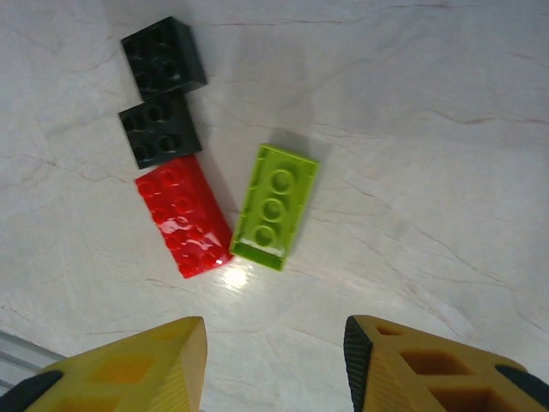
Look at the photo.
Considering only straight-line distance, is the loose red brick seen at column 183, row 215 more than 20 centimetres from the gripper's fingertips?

Nope

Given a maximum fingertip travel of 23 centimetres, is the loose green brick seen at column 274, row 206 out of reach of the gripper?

Nope

